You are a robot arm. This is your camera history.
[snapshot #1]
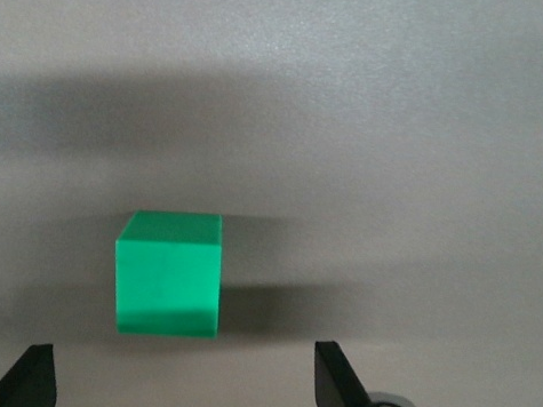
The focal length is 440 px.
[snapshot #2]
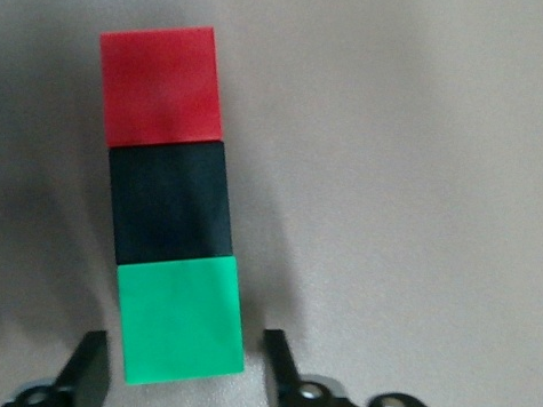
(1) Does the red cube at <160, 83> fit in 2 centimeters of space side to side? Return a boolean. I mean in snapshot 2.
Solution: false
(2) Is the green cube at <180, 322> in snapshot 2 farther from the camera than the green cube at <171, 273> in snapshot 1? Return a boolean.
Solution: false
